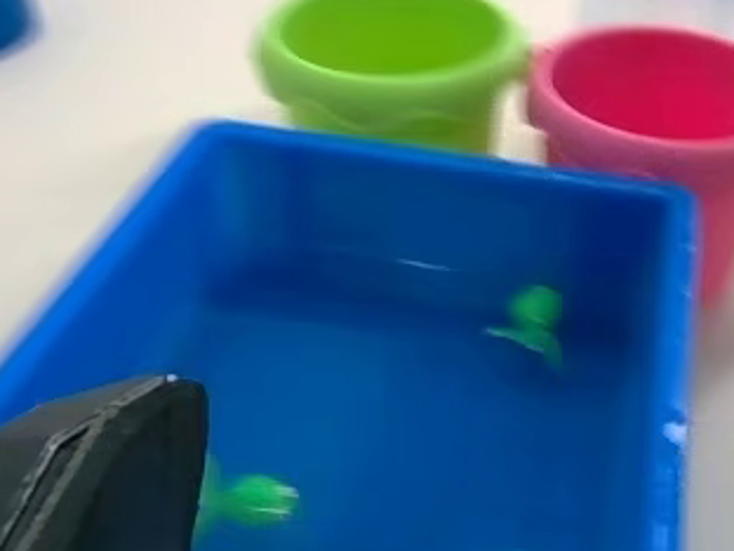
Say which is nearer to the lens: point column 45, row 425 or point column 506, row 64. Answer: point column 45, row 425
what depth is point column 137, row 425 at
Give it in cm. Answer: around 8.1 cm
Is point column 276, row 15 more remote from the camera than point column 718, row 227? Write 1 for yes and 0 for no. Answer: 1
